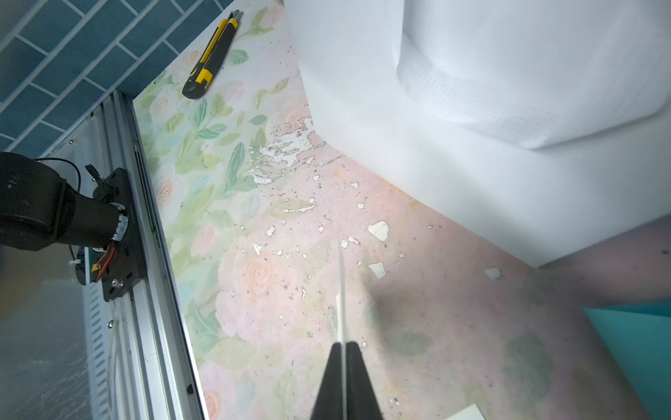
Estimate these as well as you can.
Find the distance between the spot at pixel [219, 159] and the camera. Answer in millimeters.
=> 340mm.
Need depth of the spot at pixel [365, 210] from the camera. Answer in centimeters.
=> 24.5cm.
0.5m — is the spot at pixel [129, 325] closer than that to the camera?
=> Yes.
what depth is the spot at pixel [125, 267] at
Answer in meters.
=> 0.330m.
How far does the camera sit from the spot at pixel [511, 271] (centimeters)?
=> 19.1cm.
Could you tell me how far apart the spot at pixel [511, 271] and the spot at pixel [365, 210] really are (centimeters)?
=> 13.3cm.
